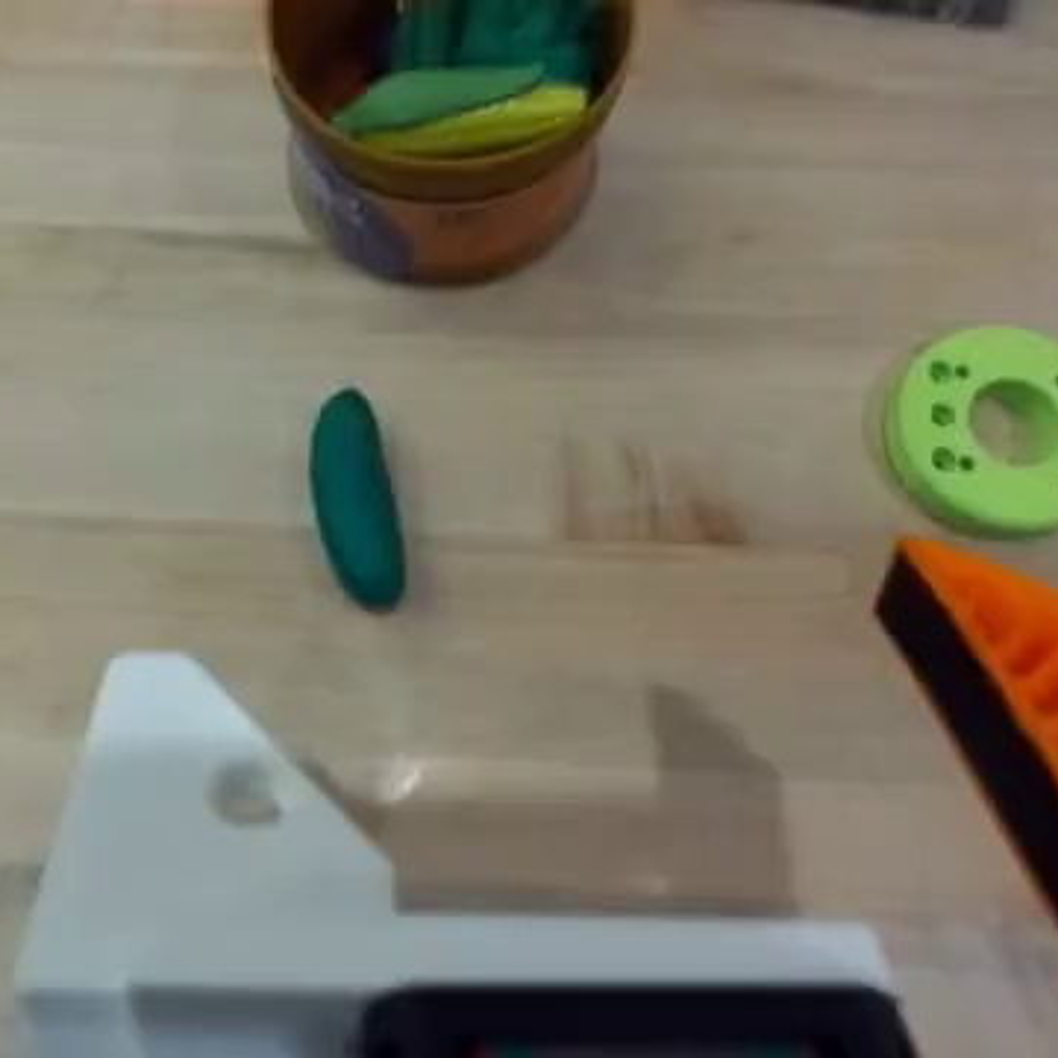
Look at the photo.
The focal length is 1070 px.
Width-wise, the vegetable comes in at 3 cm.
Measured along its longest side, the vegetable is about 9 cm.
